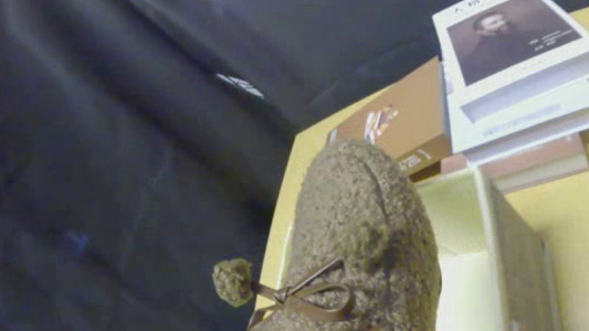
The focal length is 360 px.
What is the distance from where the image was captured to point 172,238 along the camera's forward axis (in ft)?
2.328

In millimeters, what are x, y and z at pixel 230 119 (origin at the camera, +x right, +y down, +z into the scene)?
(-175, -139, 952)

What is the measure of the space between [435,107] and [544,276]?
0.887ft

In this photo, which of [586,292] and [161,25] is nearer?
[586,292]

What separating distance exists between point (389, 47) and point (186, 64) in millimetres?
526

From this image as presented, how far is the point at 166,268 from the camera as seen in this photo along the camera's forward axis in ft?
2.199

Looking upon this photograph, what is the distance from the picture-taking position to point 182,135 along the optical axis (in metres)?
0.841

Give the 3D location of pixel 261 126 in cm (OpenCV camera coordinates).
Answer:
(-9.7, -12.5, 101.2)

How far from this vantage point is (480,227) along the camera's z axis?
271mm

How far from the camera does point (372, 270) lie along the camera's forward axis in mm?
121

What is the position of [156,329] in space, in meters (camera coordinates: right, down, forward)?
(-0.290, 0.329, 0.591)

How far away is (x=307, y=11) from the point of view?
79.7 centimetres

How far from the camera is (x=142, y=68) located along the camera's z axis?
0.818m

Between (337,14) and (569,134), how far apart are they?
64.0cm

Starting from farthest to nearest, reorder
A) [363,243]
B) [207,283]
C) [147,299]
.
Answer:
[207,283], [147,299], [363,243]

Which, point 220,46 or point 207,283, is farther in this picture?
point 220,46

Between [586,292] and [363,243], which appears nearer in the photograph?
[363,243]

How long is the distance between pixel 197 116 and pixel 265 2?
35.0cm

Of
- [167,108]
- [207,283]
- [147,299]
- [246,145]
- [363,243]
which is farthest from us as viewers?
[246,145]

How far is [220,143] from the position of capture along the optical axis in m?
0.903

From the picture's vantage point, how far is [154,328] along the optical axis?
58.8cm

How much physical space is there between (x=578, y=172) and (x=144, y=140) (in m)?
0.787

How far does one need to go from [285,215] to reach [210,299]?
25.7cm
